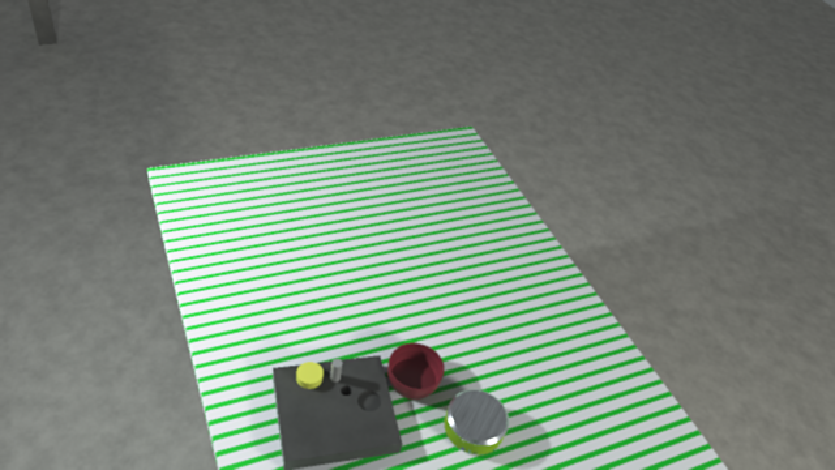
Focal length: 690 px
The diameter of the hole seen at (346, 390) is 1.6 cm.
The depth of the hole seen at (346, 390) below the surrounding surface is 1.8 cm.
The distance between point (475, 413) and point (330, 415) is 19.5 cm.
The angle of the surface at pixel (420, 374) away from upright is 90 degrees.
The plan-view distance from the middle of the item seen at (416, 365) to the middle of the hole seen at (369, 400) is 8.5 cm.
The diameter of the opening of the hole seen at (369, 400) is 3.3 cm.
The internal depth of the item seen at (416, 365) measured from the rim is 3.0 cm.
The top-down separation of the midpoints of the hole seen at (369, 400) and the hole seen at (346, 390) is 3.5 cm.
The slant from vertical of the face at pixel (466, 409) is 90 degrees.
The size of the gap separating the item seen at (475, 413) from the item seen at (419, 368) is 2.9 cm.
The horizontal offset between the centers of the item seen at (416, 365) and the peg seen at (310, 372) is 15.0 cm.
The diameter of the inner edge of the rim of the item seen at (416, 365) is 7.6 cm.
